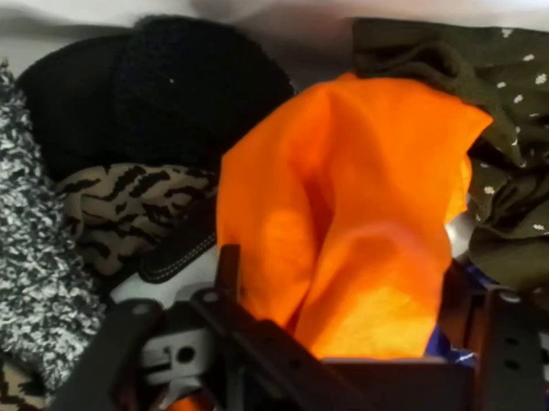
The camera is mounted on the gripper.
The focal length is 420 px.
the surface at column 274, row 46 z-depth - 0.183 m
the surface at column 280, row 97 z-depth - 0.177 m
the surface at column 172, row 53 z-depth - 0.164 m
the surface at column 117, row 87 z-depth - 0.164 m
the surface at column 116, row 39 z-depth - 0.169 m
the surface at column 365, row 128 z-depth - 0.134 m
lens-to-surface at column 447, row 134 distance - 0.143 m
